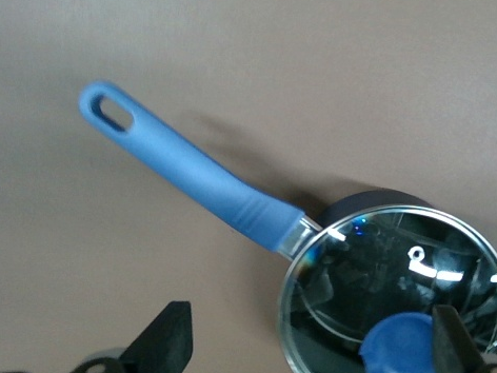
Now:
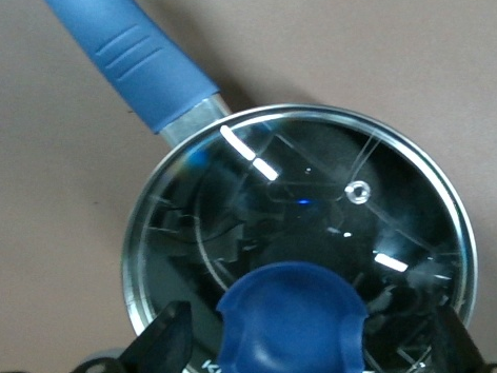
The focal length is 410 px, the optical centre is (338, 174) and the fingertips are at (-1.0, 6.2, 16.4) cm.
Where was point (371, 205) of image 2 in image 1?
[427, 259]
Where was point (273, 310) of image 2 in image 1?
[392, 345]
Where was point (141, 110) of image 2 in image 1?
[262, 242]
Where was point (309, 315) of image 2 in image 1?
[413, 342]
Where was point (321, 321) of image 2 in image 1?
[421, 344]
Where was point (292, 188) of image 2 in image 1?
[374, 265]
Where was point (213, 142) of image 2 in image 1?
[315, 250]
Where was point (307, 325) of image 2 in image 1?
[414, 348]
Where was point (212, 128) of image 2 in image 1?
[313, 242]
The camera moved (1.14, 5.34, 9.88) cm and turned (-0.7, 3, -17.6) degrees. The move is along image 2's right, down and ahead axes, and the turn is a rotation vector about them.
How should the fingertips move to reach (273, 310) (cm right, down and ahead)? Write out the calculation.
In image 1: (392, 345)
Lens distortion: small
Corrected for the turn = (392, 345) rotated by (0.7, -3, 17.6) degrees = (317, 344)
Shift in x = 317 - 273 = 44 px
Pixels from centre = 317 - 338 = -21 px
Depth = (focal length * move right - pixels from centre * move ahead) / shift = (410 * 1.14 - (-21) * 9.88) / 44 = (467.4 - (-207.48)) / 44 = 674.88 / 44 = 15.3 cm
Right of the camera = (x - centre x) * depth / focal length = (273 - 338) * 15.3 / 410 = -2.4 cm
Down from the camera = (y - centre y) * depth / focal length = (310 - 174) * 15.3 / 410 = 5.1 cm
From the fingertips = (right, down, depth) - fingertips = (-2.4, 5.1, 15.3) - (-1.0, 6.2, 16.4) = (-1.4, -1.1, -1.1) cm
If I closed now, would that point be between the fingertips? maybe
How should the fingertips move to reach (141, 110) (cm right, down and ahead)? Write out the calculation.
In image 1: (262, 242)
Lens distortion: small
Corrected for the turn = (262, 242) rotated by (0.7, -3, 17.6) degrees = (224, 208)
Shift in y = 208 - 110 = 98 px
Pixels from centre = 208 - 174 = 34 px
Depth = (focal length * move down - pixels from centre * move ahead) / shift = (410 * 5.34 - 34 * 9.88) / 98 = (2189.4 - 335.92) / 98 = 1853.48 / 98 = 18.9 cm
Right of the camera = (x - centre x) * depth / focal length = (141 - 338) * 18.9 / 410 = -9.1 cm
Down from the camera = (y - centre y) * depth / focal length = (110 - 174) * 18.9 / 410 = -3.0 cm
From the fingertips = (right, down, depth) - fingertips = (-9.1, -3.0, 18.9) - (-1.0, 6.2, 16.4) = (-8.1, -9.2, 2.5) cm
If I closed now, would that point be between the fingertips? no
